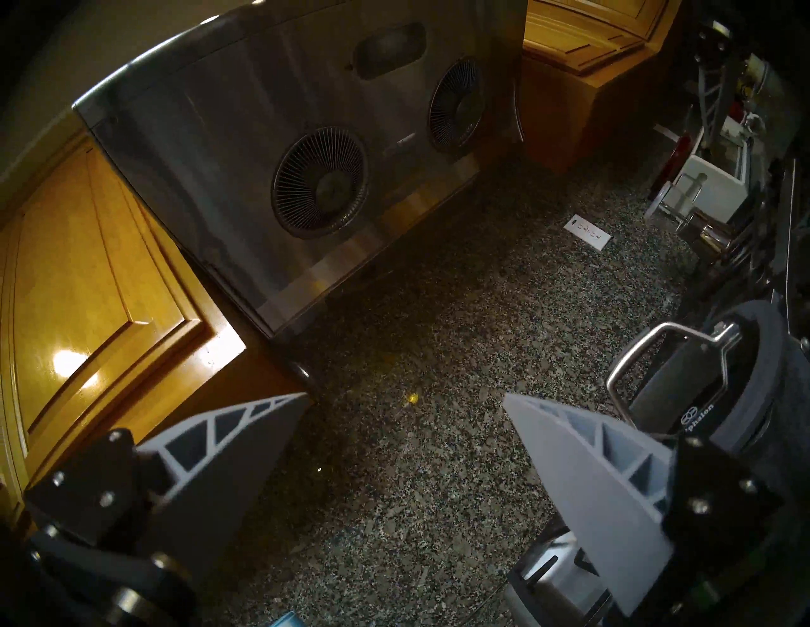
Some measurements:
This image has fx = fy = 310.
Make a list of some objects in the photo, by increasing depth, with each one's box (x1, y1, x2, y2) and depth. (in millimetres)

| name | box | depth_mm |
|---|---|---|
| stainless steel range hood | [74, 0, 526, 335] | 448 |
| wooden cabinet | [524, 0, 644, 74] | 713 |
| white card | [564, 214, 611, 251] | 764 |

